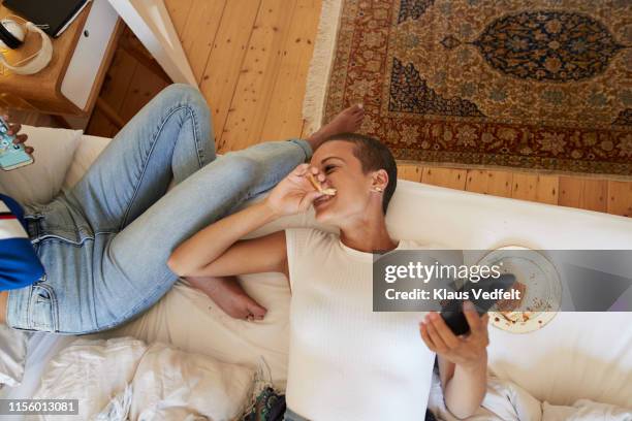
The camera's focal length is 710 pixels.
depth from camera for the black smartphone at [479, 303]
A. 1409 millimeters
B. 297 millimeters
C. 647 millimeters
A
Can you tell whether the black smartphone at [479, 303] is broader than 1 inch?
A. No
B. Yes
B
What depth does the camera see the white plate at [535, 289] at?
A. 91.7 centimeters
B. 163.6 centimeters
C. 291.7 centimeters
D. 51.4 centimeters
B
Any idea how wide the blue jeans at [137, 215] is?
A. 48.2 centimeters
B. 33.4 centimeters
B
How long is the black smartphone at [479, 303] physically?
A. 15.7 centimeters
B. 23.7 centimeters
A
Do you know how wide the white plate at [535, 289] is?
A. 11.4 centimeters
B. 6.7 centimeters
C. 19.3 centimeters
C
